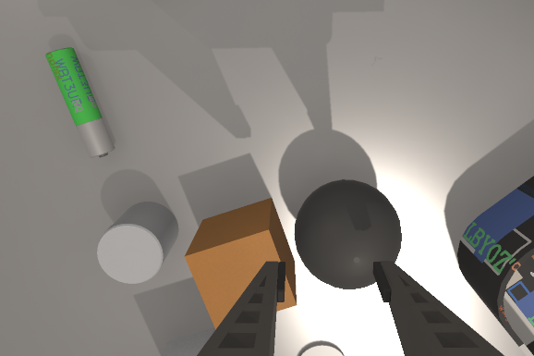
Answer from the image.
What's the distance between the gripper's fingertips and the ball @ [346, 233], in inches?

about 0.6 inches

If the jaws kept going straight ahead, would they pass within 0.6 inches of the block @ [238, 255]?

no

What do the fingertips have to move, sideways, up/down and forward/back, to reach the battery @ [80, 102], in inches?

left: 3.8 inches; up: 1.9 inches; forward: 1.6 inches

What left-right shift would put the TCP in line with the cylinder @ [138, 242], in inches?

left: 2.9 inches

Along the gripper's pointing direction, how far is the fingertip plane from the block @ [238, 255], in inches?

about 0.8 inches

